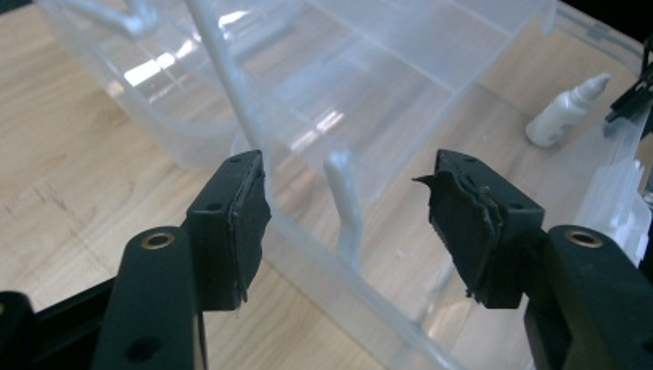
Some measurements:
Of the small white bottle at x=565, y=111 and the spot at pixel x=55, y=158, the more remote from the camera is the small white bottle at x=565, y=111.
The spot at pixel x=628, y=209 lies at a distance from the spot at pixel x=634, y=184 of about 2.4 centimeters.
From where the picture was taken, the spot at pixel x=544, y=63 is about 43.5 centimeters away.
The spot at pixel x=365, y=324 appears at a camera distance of 24.7 centimeters.
